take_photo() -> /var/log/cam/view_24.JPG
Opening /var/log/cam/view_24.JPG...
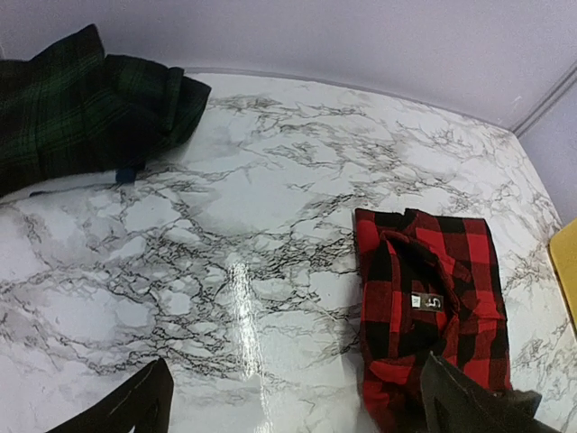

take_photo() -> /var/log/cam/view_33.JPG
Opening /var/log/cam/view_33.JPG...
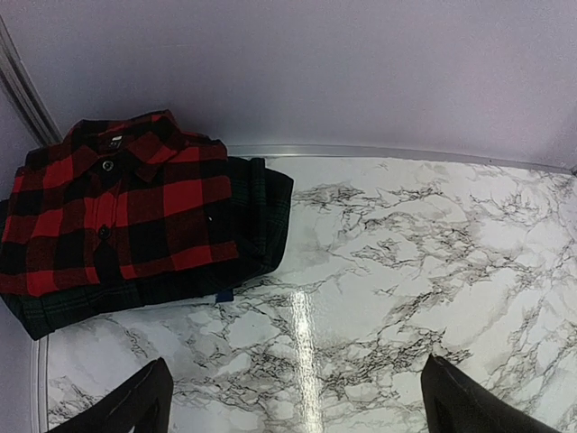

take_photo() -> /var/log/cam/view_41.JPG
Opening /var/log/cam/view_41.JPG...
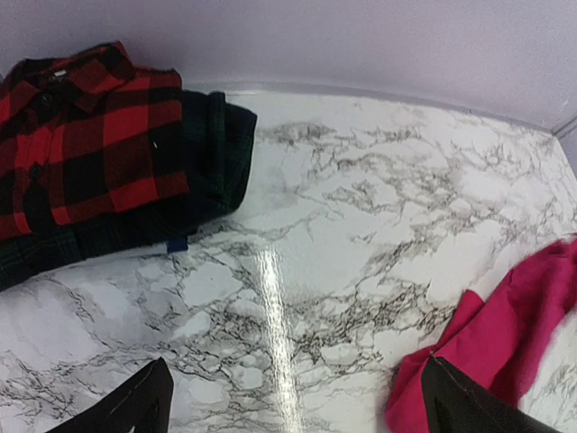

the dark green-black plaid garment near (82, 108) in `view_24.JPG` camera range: 231 mm
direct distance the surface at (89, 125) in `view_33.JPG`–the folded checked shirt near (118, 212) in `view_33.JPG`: 171 mm
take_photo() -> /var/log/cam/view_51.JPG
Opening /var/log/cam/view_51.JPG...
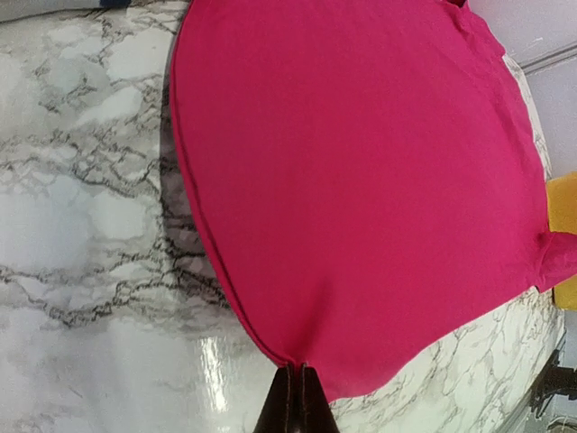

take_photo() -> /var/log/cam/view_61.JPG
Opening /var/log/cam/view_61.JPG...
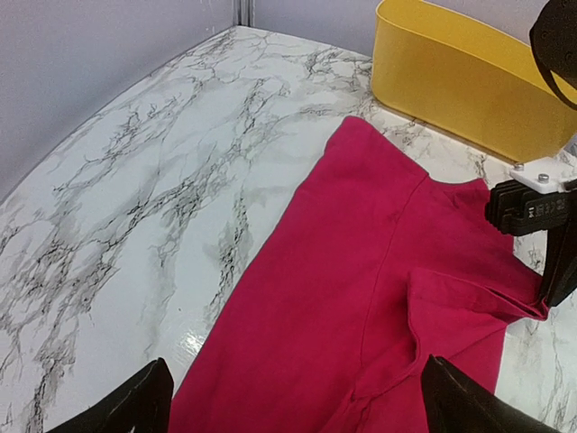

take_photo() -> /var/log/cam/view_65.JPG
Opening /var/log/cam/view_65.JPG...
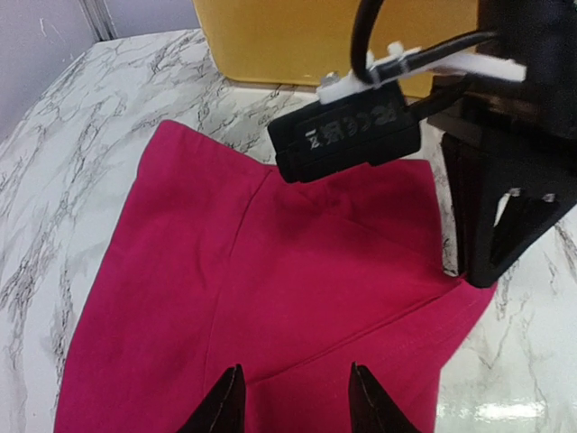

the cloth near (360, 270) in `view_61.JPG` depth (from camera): 226 mm
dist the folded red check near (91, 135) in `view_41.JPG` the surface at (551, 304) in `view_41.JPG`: 515 mm
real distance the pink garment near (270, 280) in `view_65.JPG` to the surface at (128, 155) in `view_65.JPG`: 178 mm
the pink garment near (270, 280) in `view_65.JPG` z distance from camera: 167 mm
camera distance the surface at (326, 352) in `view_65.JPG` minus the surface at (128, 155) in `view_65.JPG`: -93 mm
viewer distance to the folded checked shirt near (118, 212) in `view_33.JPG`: 255 mm
